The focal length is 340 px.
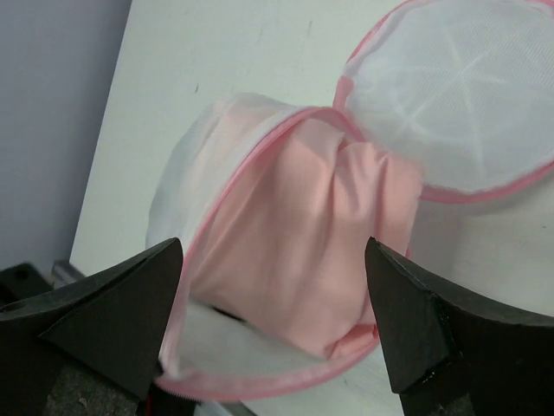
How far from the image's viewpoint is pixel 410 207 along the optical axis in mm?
179

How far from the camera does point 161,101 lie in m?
0.47

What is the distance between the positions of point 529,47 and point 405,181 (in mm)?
154

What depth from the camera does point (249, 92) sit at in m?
0.38

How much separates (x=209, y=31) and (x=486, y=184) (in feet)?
1.21

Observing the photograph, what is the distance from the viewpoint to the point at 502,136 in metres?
0.24

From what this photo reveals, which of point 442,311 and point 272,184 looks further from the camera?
point 272,184

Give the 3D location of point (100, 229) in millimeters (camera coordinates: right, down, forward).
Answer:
(-285, 36, 525)

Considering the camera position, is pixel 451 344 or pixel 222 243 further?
pixel 222 243

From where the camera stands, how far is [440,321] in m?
0.08

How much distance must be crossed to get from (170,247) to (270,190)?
0.07 metres

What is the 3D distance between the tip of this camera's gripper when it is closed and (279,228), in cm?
4.7

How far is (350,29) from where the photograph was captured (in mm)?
315

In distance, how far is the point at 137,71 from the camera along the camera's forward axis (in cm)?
51.7

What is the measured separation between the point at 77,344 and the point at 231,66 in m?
0.38

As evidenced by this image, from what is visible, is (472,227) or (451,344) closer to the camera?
(451,344)

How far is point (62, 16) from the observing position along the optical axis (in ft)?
1.70

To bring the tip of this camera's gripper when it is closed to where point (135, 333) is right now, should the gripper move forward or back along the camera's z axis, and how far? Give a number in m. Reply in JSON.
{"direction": "back", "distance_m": 0.044}

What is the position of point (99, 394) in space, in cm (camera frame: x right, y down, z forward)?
(-4.7, 4.8, 8.6)

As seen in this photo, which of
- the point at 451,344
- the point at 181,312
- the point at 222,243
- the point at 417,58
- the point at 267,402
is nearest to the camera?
the point at 451,344

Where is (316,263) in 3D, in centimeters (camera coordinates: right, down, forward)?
(1.8, 3.2, 19.3)

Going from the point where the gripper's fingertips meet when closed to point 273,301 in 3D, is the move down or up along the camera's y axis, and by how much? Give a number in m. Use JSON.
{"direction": "down", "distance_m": 0.038}

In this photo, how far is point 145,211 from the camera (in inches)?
18.25

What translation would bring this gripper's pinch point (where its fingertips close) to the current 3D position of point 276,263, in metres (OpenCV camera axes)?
(0.001, 0.015, 0.050)

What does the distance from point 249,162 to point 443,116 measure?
0.551ft

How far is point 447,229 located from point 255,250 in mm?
147

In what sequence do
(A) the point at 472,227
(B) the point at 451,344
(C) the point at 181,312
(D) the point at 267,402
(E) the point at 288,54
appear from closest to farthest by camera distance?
(B) the point at 451,344 → (C) the point at 181,312 → (A) the point at 472,227 → (D) the point at 267,402 → (E) the point at 288,54
